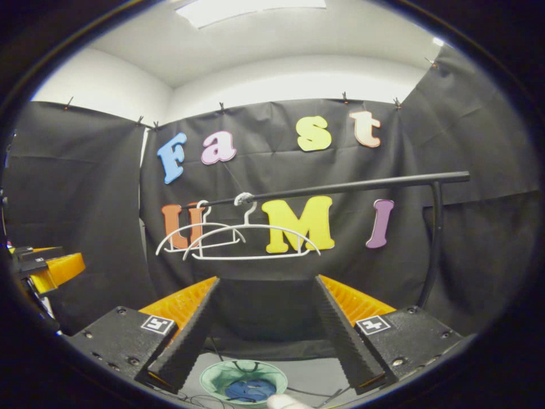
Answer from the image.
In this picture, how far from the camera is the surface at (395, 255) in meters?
~0.806 meters
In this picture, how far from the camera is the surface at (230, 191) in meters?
~0.978 meters
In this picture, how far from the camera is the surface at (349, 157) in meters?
~0.893 meters
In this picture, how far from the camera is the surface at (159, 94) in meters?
~1.403 meters
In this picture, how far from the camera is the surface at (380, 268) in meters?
~0.823 meters
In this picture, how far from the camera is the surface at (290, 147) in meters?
~0.965 meters
